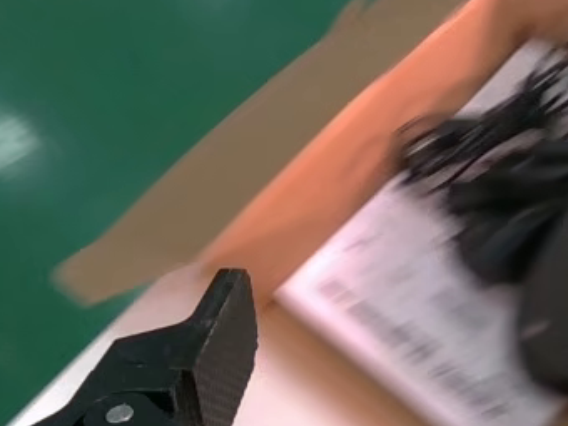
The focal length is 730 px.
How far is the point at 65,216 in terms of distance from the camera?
45.5 cm

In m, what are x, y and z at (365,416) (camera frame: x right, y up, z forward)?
(0.035, -0.089, 0.313)

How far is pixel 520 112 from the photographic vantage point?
0.363 m

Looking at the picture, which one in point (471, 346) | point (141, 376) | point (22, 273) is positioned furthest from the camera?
point (22, 273)

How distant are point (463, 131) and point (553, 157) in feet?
0.196

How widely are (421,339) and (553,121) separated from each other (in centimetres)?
13.3

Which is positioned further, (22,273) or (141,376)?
(22,273)

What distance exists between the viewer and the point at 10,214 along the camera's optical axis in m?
0.471

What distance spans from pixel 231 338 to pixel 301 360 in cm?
19.7

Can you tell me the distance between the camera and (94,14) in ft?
1.793

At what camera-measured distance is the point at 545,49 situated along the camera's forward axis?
37.9cm

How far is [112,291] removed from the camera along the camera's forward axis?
403 millimetres

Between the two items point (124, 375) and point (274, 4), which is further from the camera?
point (274, 4)

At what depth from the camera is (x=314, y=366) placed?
0.334 metres

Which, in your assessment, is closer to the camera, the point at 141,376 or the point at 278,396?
the point at 141,376

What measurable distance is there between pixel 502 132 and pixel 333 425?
0.544 feet

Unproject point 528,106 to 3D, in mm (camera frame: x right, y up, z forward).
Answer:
(126, 56, 363)

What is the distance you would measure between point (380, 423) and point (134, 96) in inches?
10.84

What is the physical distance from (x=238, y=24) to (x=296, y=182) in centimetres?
18.5

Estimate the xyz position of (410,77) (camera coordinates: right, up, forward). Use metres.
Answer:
(0.064, 0.068, 0.363)

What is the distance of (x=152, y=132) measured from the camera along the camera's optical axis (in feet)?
1.520

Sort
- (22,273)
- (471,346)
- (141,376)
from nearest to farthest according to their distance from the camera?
1. (141,376)
2. (471,346)
3. (22,273)

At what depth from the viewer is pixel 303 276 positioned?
1.179ft
